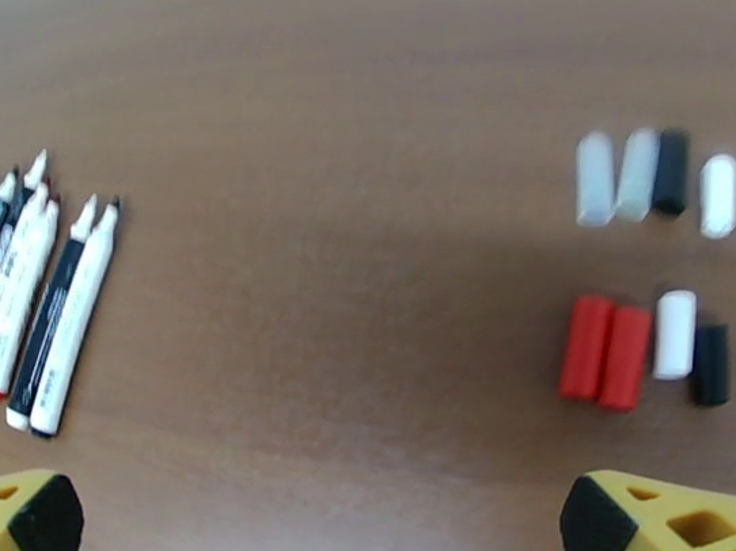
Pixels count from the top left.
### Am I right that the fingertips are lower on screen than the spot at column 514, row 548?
Nope.

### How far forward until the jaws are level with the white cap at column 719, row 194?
12.8 centimetres or so.

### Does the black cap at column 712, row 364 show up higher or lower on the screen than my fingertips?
In the photo, the black cap at column 712, row 364 appears higher than the fingertips.

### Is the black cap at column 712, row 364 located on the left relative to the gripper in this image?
Nope

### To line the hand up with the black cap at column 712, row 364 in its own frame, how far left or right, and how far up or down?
It's 14.4 centimetres to the right and 4.7 centimetres down in the gripper's frame.

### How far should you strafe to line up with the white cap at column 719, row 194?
16.2 centimetres to the right.

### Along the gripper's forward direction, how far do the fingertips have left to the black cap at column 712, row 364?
7.6 centimetres ahead.

